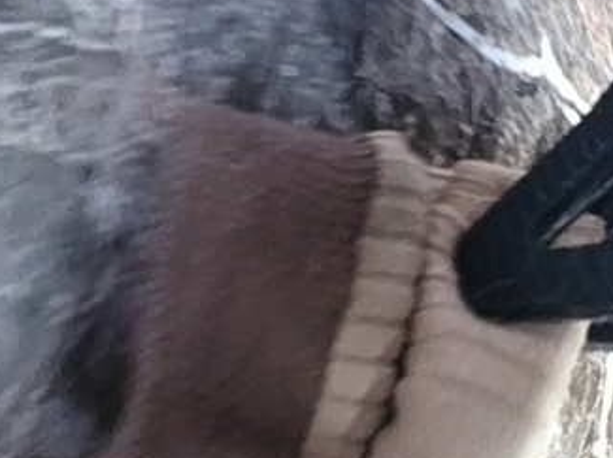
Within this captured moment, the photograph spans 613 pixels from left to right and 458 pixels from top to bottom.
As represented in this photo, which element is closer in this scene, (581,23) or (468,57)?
(468,57)

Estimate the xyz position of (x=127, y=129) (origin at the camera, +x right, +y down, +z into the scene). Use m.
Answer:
(-0.026, -0.014, 0.090)

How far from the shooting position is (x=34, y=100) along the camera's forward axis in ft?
0.268

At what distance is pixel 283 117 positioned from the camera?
0.105m

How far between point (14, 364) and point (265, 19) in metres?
0.065

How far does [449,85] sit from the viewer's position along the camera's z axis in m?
0.127

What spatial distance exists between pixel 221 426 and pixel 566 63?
121 mm

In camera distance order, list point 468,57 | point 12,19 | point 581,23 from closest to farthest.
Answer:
point 12,19 → point 468,57 → point 581,23

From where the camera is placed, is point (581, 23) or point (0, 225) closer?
point (0, 225)

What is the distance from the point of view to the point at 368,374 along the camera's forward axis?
0.104m

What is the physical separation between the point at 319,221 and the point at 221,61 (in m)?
0.030

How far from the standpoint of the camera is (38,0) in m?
0.081

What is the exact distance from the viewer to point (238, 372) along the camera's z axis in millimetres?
99

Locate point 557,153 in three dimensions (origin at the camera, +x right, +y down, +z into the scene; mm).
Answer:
(40, -12, 97)

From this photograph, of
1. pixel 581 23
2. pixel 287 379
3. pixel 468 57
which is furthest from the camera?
pixel 581 23

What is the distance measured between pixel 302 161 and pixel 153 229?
27 mm

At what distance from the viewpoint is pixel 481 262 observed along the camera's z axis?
10.3 centimetres

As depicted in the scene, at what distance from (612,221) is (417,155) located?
3.8 centimetres

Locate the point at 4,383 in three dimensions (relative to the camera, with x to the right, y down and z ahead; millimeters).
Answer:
(-41, 20, 80)

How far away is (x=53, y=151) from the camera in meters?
0.084

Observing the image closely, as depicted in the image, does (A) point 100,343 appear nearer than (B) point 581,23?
Yes

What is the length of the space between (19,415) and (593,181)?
3.60 inches

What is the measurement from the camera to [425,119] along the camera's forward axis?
0.123 meters
